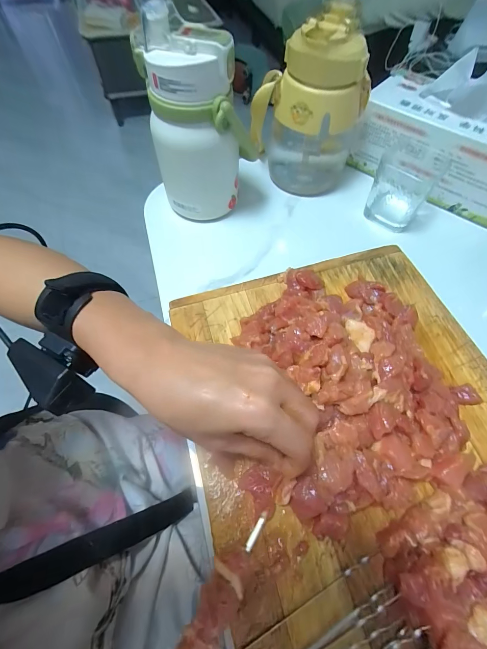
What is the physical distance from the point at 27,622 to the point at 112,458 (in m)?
0.161

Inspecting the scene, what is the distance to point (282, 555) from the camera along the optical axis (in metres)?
0.203

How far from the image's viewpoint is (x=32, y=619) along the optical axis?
0.864 ft

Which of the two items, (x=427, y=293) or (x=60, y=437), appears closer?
(x=427, y=293)

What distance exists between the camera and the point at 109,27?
55.42 inches

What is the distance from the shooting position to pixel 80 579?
0.292 metres

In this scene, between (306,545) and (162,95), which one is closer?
(306,545)

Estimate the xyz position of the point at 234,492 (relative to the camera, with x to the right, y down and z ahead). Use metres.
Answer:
(-0.006, 0.124, 0.218)

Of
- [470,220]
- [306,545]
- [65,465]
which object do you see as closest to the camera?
[306,545]

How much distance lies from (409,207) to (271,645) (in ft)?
1.598

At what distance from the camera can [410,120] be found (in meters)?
0.379

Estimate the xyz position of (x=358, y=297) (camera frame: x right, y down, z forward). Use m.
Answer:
(0.117, -0.027, 0.301)

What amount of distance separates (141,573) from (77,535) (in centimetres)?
9.7

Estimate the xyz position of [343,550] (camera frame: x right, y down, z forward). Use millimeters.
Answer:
(70, 159, 204)

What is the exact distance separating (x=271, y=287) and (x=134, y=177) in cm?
209.6

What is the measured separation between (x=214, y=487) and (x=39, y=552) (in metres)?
0.222

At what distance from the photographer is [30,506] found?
0.998 ft

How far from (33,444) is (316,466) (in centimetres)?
34.9

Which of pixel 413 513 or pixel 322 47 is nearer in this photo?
pixel 413 513

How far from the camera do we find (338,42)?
29.9cm

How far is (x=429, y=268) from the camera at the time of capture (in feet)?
1.508

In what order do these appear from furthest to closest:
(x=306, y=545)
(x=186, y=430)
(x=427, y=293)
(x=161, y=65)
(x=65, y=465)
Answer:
1. (x=65, y=465)
2. (x=427, y=293)
3. (x=161, y=65)
4. (x=306, y=545)
5. (x=186, y=430)

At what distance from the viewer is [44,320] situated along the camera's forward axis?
217 mm
